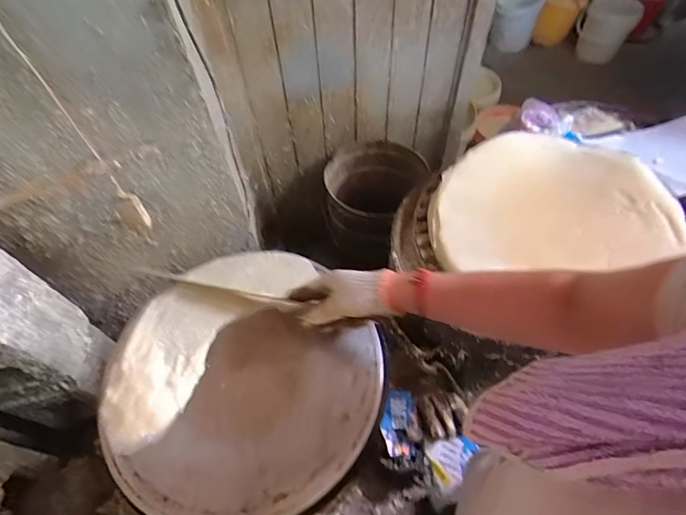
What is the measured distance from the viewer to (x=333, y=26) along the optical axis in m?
0.898

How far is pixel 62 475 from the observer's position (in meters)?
0.861

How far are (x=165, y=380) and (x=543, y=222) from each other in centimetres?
63.7

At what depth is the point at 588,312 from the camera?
14.69 inches

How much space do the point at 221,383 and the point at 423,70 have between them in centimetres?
100.9

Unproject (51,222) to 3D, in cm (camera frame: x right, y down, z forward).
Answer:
(-66.8, -8.0, 89.1)

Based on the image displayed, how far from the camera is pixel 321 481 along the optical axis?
1.523 feet

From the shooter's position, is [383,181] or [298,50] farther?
[383,181]

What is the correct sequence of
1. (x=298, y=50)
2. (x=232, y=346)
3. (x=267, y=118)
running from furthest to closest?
(x=267, y=118) > (x=298, y=50) > (x=232, y=346)

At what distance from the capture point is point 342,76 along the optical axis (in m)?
0.989

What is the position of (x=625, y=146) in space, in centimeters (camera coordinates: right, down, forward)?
(65.4, -25.7, 90.2)

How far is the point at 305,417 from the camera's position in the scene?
489mm

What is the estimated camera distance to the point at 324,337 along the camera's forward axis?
1.805 feet

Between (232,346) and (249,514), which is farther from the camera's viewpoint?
(232,346)

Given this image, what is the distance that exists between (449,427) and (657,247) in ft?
1.436

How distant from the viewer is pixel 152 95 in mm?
707

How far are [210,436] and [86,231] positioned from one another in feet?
2.293

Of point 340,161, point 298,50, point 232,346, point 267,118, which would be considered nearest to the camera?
point 232,346

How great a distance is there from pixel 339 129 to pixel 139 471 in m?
0.924

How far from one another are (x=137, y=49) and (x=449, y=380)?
78.2 centimetres

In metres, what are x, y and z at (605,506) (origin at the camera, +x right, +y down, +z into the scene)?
(0.138, 0.130, 0.204)

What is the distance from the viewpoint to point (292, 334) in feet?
1.807
